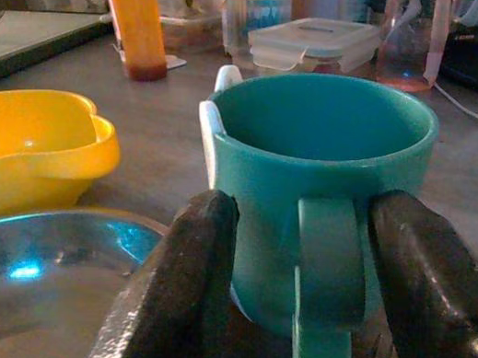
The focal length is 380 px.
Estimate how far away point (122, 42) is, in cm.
41.8
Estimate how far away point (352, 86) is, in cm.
16.8
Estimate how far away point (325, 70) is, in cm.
37.5
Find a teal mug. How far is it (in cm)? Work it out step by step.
Location: (301, 146)
Edge pixels: (250, 319), (334, 76)
Apparent span = √((334 - 250)² + (319 - 76)²) = 257 px
Actual span ≈ 11.2 cm
Distance from the camera = focal length × actual span / apparent span = 380 × 11.2 / 257 = 16.6 cm
